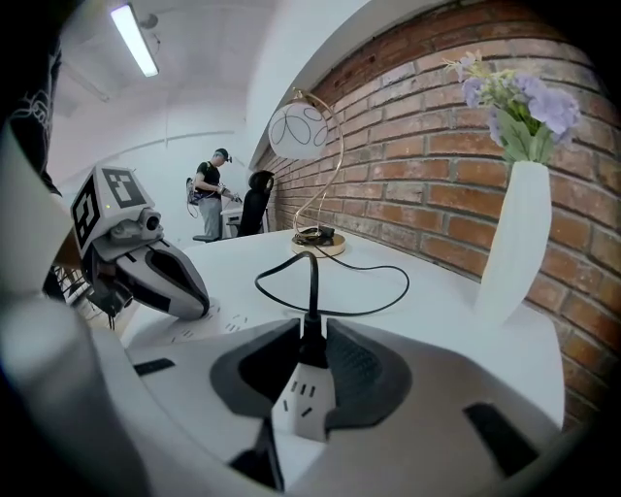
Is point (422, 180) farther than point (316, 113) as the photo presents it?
Yes

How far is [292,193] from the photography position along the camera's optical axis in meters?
1.010

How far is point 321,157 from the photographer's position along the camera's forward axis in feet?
2.035

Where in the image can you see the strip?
(303, 403)

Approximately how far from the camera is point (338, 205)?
0.588m

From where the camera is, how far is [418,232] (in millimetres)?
319

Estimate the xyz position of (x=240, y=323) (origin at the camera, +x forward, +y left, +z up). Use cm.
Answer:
(15.5, 8.6, -9.1)

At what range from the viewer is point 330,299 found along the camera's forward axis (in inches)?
8.23

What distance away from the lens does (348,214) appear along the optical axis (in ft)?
1.773

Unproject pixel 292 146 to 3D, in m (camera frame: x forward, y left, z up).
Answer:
(0.256, 0.039, 0.204)

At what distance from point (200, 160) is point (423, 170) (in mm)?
2945

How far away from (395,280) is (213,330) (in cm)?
29.2

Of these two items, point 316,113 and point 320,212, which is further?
point 320,212

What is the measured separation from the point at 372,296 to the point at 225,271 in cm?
29.1

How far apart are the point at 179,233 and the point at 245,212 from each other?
2038 mm

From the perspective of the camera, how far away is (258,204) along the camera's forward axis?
1110 millimetres

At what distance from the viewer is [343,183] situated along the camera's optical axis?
1.744 ft

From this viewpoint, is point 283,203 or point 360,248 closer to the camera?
point 360,248
